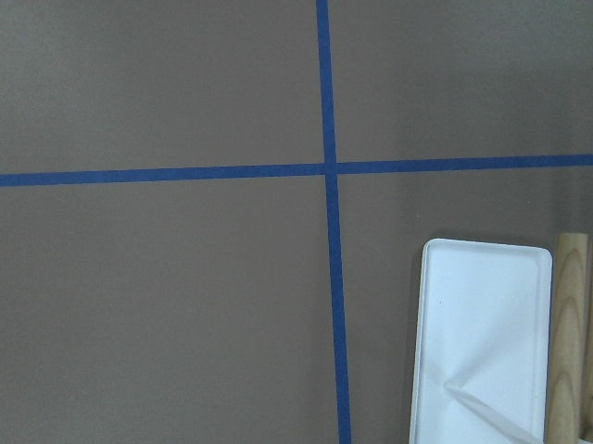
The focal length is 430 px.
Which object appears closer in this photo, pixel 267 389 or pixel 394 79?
pixel 267 389

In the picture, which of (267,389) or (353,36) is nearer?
(267,389)

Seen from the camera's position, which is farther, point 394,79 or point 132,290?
point 394,79

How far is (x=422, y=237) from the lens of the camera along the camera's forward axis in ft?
1.177

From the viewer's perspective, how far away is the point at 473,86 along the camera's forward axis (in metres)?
0.370

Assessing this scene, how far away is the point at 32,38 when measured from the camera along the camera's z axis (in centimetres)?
35.4

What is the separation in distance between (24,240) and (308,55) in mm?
276

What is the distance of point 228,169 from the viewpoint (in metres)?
0.355

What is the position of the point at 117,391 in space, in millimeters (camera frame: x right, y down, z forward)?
(-142, 132, 339)

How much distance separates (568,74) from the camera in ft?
1.230

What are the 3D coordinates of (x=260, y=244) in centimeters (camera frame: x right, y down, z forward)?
(-3.0, 1.6, 35.2)

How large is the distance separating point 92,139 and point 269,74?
15.5 centimetres

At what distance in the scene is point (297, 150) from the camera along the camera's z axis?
35.9cm

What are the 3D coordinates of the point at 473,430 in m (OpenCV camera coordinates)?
(0.142, 0.166, 0.346)

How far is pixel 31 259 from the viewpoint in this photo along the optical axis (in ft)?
1.123

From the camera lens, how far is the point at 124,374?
0.340 meters

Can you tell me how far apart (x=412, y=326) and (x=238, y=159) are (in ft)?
0.652

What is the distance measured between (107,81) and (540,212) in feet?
1.240

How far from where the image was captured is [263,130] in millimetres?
358

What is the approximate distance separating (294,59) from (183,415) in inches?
11.98

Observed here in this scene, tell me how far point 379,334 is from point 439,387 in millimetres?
64
